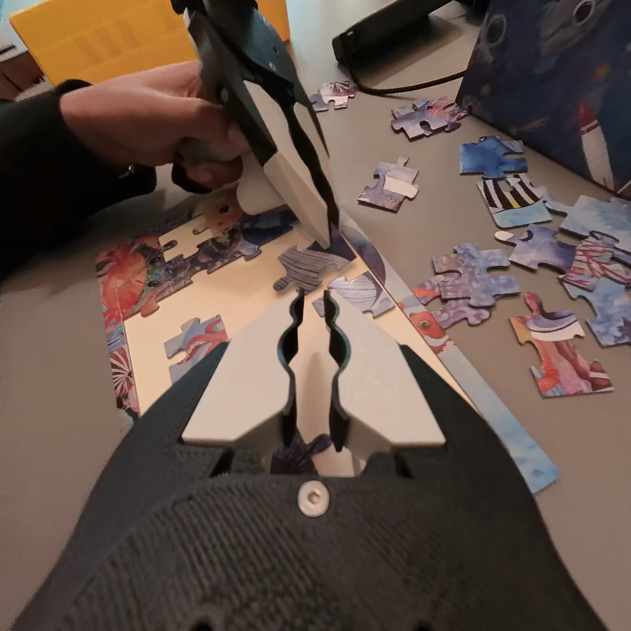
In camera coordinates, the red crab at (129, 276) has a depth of 0.233 m.
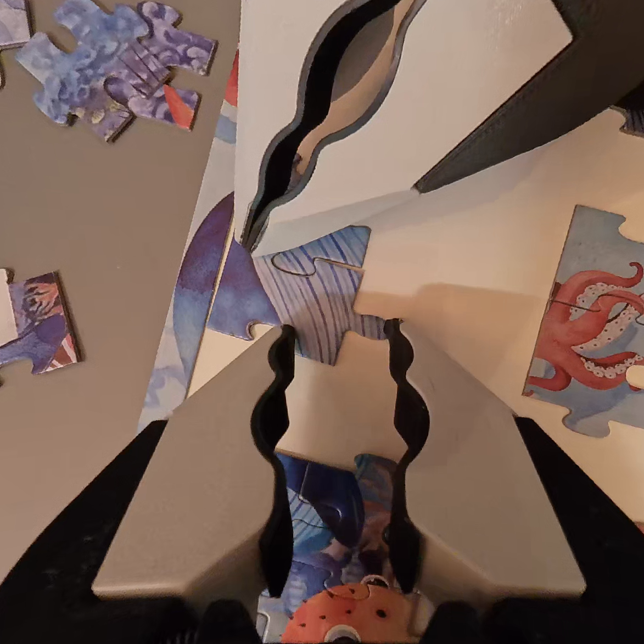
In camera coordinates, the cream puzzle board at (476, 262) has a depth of 0.156 m.
